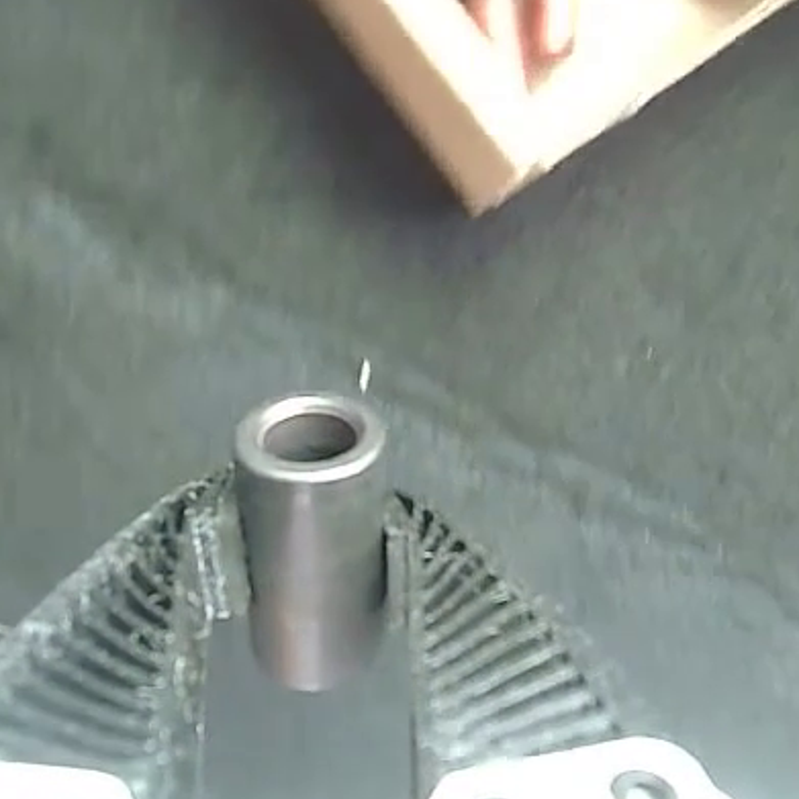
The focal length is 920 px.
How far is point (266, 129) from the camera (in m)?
0.189
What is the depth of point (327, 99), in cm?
19.0
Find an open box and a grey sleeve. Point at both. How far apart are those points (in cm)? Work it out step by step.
Open box: pixel (387, 37), depth ≈ 16.7 cm
Grey sleeve: pixel (305, 528), depth ≈ 11.5 cm
Gap across the image ≈ 8.1 cm
Depth gap = 16.7 − 11.5 = 5.2 cm
Straight-line distance = √(gap across the image² + depth gap²) = √(8.1² + 5.2²) = 9.6 cm
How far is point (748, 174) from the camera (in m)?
0.199
